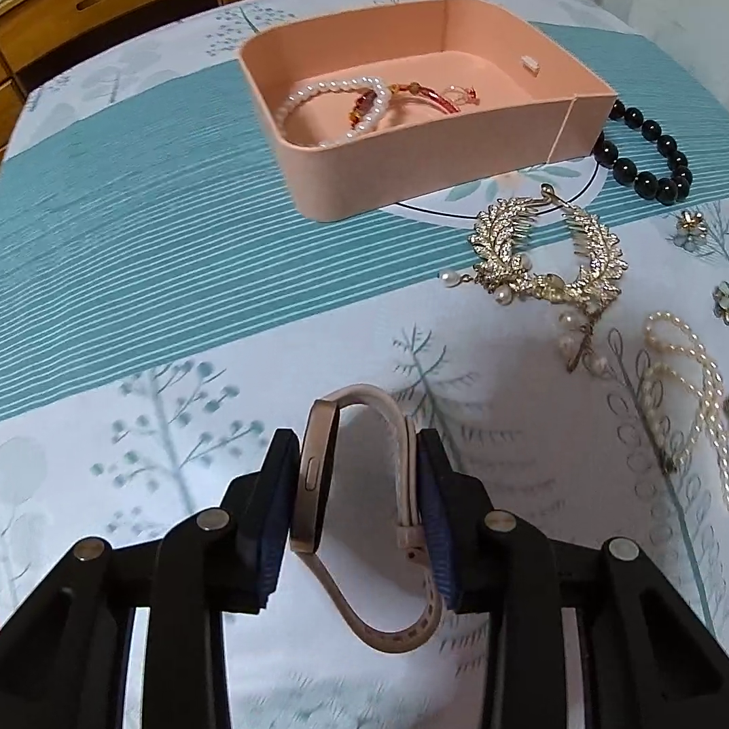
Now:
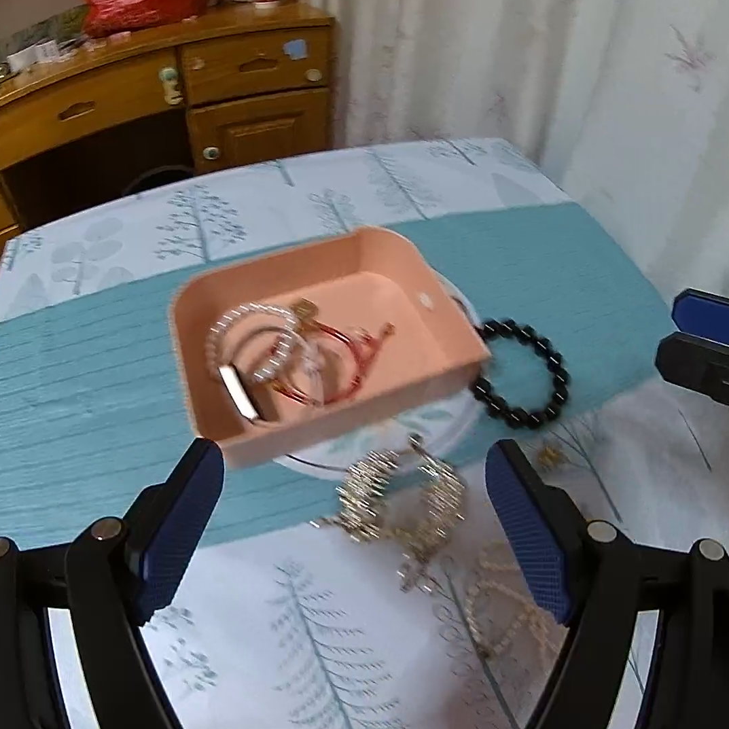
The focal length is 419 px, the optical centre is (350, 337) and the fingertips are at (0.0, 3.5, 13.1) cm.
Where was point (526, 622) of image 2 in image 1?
[706, 425]
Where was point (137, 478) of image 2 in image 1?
[192, 250]
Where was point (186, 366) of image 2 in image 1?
[264, 100]
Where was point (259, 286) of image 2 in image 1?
[337, 55]
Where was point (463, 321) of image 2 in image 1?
[581, 67]
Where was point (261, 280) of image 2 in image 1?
[338, 48]
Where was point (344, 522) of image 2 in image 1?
[482, 277]
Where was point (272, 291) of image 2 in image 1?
[351, 63]
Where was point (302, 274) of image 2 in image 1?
[383, 46]
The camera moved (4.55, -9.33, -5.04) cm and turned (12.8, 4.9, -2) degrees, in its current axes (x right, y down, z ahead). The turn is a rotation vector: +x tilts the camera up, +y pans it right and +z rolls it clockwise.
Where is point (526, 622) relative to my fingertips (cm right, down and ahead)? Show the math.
In image 1: (706, 425)
Lens distortion: too large to triangulate
Estimated depth ≈ 19.1 cm
Right of the camera ≈ 10.6 cm
Down from the camera ≈ 17.1 cm
From the fingertips = (right, down, depth) - fingertips = (10.6, 17.1, 19.1) - (0.0, 3.5, 13.1) = (10.6, 13.6, 6.0) cm
Between the fingers? no
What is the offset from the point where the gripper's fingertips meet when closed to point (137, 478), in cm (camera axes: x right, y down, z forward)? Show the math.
In image 1: (192, 250)
Lens distortion: too large to triangulate
Estimated depth ≈ 23.5 cm
Right of the camera ≈ -13.8 cm
Down from the camera ≈ 9.2 cm
From the fingertips = (right, down, depth) - fingertips = (-13.8, 9.2, 23.5) - (0.0, 3.5, 13.1) = (-13.8, 5.7, 10.4) cm
Between the fingers? no
